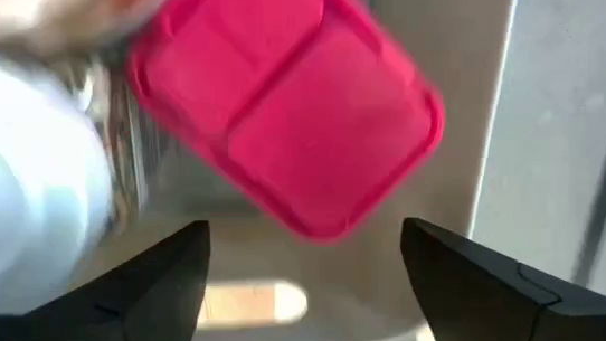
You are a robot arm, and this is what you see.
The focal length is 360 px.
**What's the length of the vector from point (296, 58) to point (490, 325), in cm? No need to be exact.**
7 centimeters

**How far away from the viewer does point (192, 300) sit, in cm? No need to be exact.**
9 centimeters

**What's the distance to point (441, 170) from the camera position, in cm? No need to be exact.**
11 centimeters

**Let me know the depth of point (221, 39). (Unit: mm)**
73 millimeters

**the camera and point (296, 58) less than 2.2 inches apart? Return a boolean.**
False

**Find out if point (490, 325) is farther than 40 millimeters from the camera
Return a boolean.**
True

